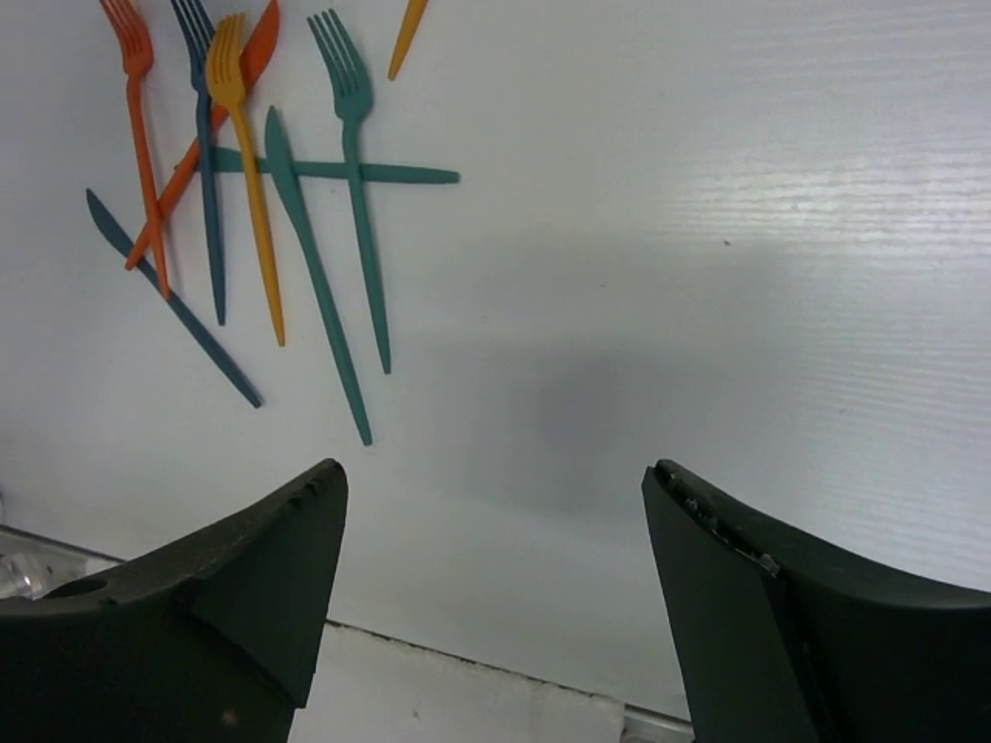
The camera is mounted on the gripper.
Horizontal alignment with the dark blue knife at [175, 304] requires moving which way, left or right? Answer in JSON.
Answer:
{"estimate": "left"}
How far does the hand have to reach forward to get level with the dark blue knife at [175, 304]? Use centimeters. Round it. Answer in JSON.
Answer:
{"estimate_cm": 20}
